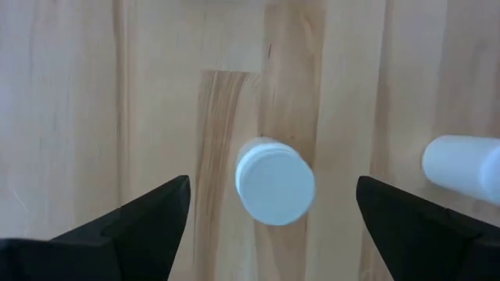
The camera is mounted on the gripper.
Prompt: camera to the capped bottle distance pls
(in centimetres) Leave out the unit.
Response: 12.3

